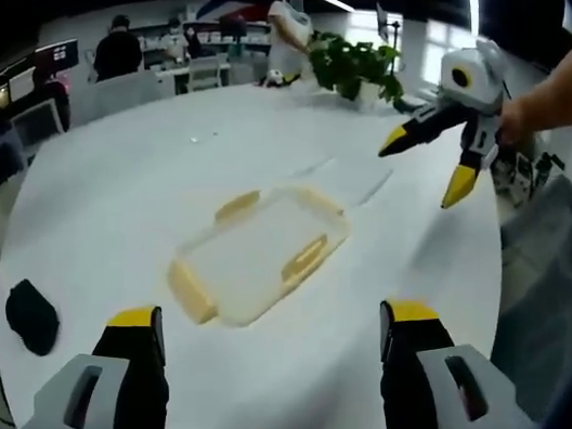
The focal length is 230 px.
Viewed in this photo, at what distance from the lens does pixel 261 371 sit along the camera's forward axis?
0.142 meters

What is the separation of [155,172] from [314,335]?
33.7 centimetres

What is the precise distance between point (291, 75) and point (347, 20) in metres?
5.063

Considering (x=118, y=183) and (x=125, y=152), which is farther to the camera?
(x=125, y=152)

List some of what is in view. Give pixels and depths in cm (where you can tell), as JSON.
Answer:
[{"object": "clear plastic container", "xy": [262, 256]}, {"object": "white worktop", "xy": [126, 199], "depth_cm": 27.6}]

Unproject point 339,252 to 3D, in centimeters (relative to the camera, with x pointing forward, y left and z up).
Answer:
(24.0, -5.7, -4.1)

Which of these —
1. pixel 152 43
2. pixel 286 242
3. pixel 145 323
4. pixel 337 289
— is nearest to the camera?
pixel 145 323

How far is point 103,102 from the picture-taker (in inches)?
24.97

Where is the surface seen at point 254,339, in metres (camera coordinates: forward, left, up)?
(0.161, 0.024, -0.099)

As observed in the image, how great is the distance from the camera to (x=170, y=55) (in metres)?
2.632

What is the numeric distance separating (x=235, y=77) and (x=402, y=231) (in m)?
2.971

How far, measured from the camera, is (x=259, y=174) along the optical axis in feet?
1.141

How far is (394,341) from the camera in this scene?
0.075 m

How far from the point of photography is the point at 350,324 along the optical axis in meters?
0.176

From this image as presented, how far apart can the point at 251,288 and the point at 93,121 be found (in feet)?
3.097

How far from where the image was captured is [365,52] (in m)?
0.627

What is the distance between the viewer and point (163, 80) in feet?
6.920

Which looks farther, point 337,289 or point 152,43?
point 152,43
